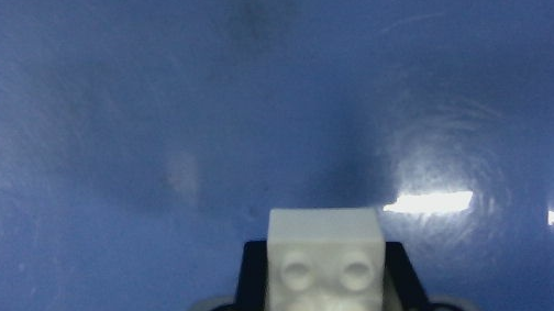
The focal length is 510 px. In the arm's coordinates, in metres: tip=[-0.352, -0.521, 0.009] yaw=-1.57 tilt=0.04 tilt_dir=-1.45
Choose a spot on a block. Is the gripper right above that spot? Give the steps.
Block: pixel (325, 253)
Spot straight below the gripper: (328, 268)
Offset right in the picture ≈ -0.002 m
Offset up in the picture ≈ 0.011 m
Picture right, in the arm's axes = (cos(yaw), sin(yaw)) = (cos(-1.57), sin(-1.57)) = (0.001, -1.000)
Picture up, in the arm's axes = (-sin(yaw), cos(yaw)) = (1.000, 0.001)
Move = offset right × picture right + offset up × picture up = -0.002 × (0.001, -1.000) + 0.011 × (1.000, 0.001) = (0.011, 0.002) m
Target = tip + move = (-0.352, -0.521) + (0.011, 0.002) = (-0.341, -0.519) m
Length of the move = √(0.011² + 0.002²) = 0.011 m
Lined up (within 0.02 m)? 0.011 < 0.02, so yes
